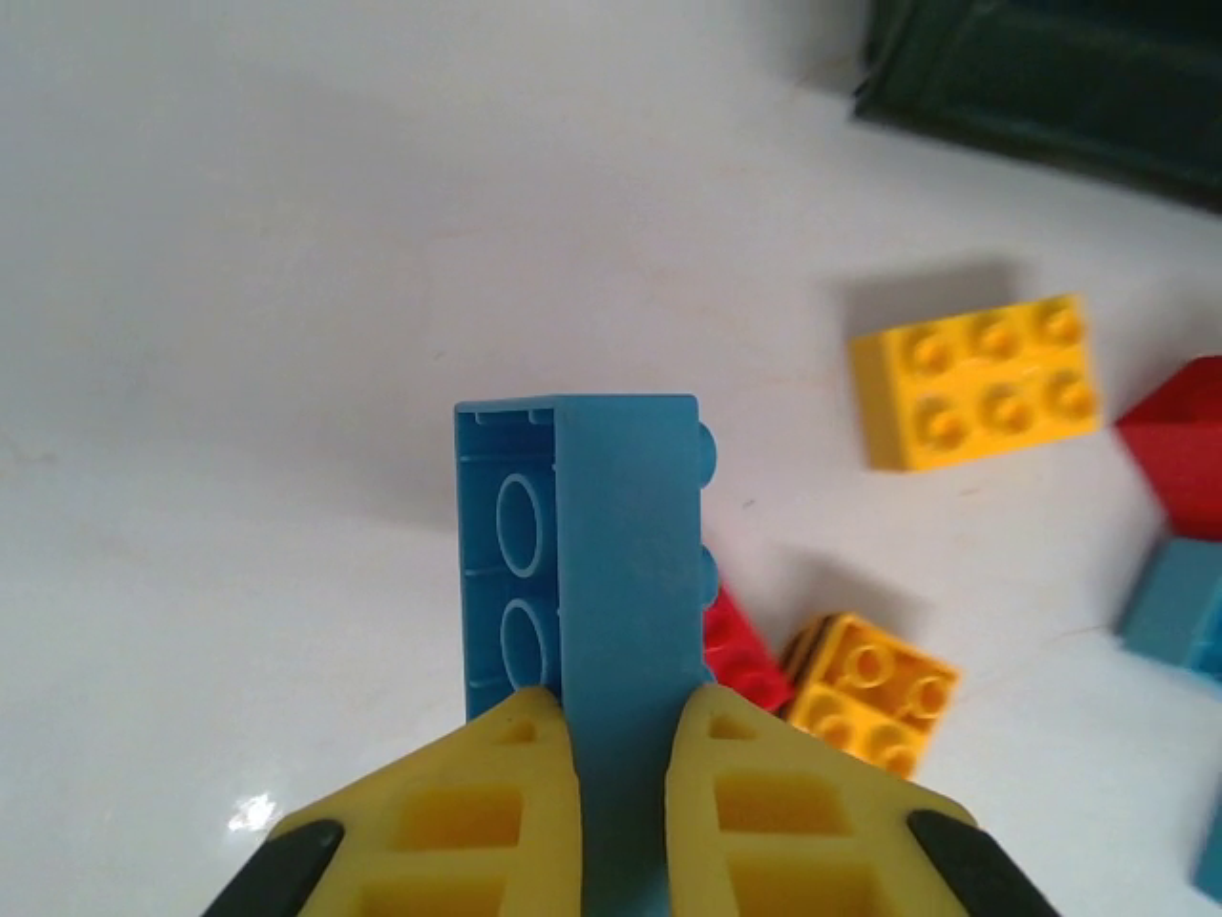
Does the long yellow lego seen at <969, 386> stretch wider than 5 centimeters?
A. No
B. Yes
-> A.
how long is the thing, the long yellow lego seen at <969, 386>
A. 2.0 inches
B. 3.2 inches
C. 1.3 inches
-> A.
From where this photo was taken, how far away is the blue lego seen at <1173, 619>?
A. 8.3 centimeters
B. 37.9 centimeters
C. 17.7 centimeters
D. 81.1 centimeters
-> C.
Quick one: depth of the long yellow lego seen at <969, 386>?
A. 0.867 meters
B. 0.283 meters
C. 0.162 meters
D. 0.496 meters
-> C.
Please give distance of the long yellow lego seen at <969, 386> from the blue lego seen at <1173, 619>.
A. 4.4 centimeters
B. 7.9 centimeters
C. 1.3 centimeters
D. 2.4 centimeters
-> B.
